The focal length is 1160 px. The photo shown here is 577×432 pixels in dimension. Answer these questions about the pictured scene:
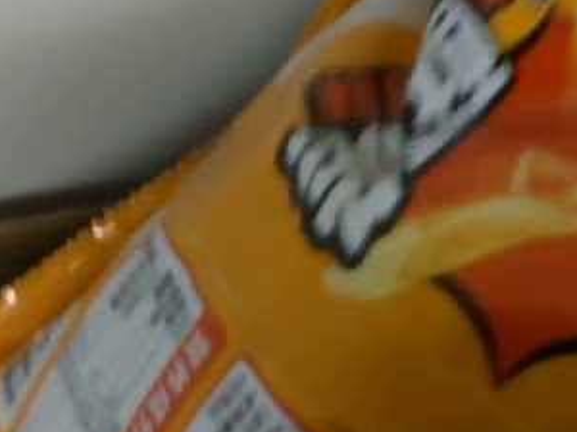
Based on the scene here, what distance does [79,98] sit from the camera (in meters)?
0.285

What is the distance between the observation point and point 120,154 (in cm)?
30.3

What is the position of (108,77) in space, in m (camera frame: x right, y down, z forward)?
(-0.042, -0.032, 0.281)

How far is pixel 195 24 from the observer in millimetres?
269

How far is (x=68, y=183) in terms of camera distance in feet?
1.020

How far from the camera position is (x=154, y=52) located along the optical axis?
275 millimetres

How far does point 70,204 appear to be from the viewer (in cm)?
31.8

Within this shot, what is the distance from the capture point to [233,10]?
26.6 cm

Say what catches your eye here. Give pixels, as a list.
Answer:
- bag (551,321)

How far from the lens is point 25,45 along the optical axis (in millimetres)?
271
